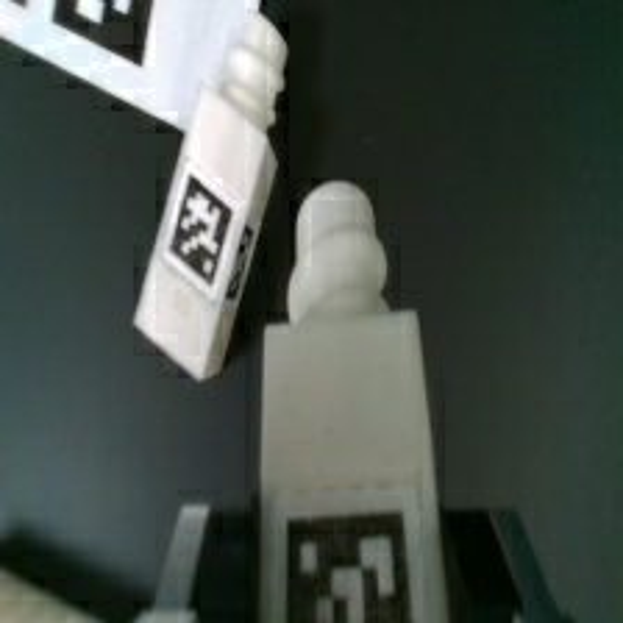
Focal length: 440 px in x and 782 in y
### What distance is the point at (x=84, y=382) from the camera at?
21.0 centimetres

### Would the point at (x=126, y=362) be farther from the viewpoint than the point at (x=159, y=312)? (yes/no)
Yes

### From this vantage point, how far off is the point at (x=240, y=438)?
20.6 centimetres

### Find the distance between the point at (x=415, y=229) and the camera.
20.4 centimetres

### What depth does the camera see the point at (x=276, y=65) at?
18.9 centimetres

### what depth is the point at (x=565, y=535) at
19.9 centimetres

